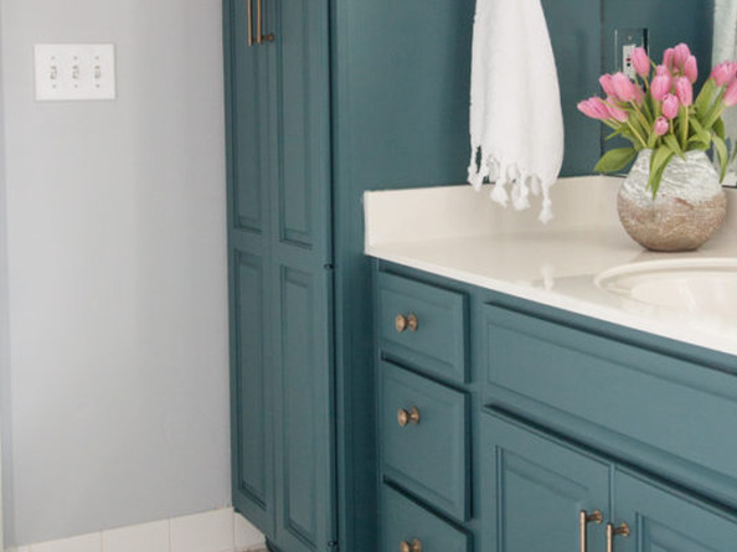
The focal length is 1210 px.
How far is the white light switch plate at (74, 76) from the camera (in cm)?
253.7
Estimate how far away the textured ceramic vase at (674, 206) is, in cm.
205.1
